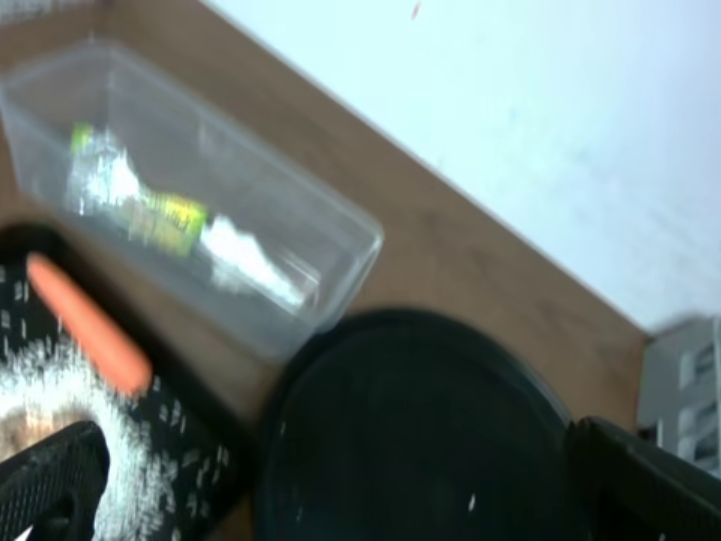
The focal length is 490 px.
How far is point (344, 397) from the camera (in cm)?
43.5
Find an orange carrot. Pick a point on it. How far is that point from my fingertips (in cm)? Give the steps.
Where the fingertips would meet: at (333, 443), depth ≈ 9.5 cm
Orange carrot: at (122, 365), depth ≈ 35.5 cm
Ahead = object depth - fingertip depth = 35.5 - 9.5 = 26.0 cm
Right of the fingertips ≈ -15.7 cm
Down from the fingertips ≈ 3.6 cm
Straight-line distance = √(ahead² + right² + down²) = √(26.0² + (-15.7)² + 3.6²) = 30.6 cm
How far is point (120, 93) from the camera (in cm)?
47.2
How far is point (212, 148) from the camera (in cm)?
47.0
